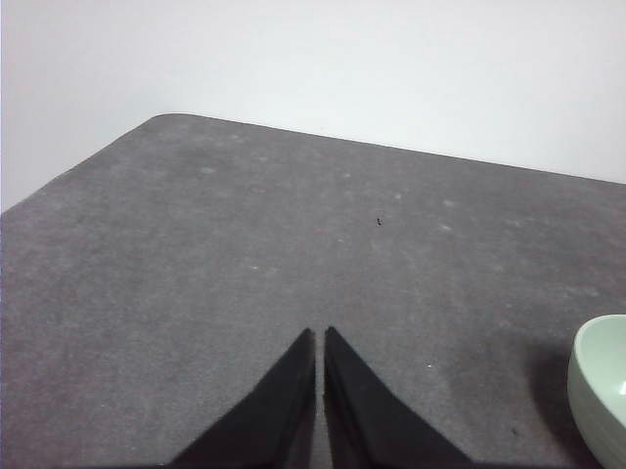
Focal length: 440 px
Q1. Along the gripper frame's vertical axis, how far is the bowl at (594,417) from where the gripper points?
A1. Down 10 cm

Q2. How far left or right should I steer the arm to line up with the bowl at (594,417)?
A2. Right 14 cm

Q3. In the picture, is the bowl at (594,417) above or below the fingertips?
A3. Below

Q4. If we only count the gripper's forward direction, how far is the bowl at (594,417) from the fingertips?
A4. 8 cm

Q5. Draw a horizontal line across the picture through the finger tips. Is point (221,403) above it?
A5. No

